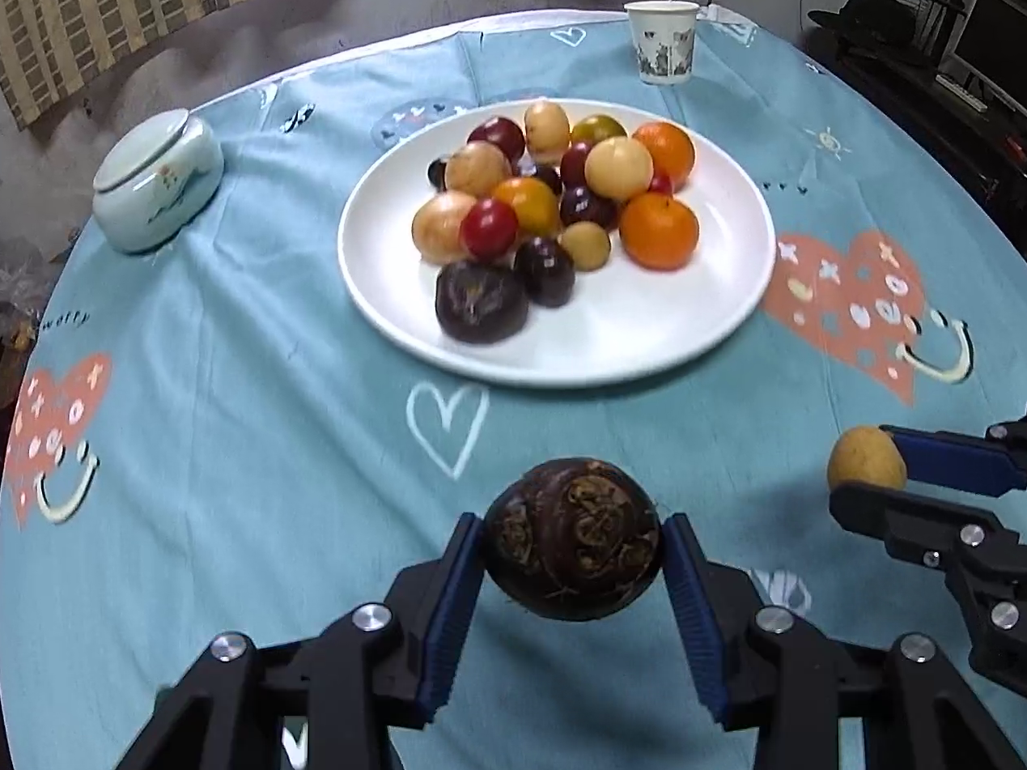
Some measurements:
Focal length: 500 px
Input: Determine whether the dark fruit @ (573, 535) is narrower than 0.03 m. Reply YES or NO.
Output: NO.
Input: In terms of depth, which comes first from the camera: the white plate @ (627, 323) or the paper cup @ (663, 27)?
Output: The white plate sits closer.
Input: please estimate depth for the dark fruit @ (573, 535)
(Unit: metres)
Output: 0.11 m.
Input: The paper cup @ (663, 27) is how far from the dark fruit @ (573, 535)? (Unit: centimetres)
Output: Around 45 cm, point to point.
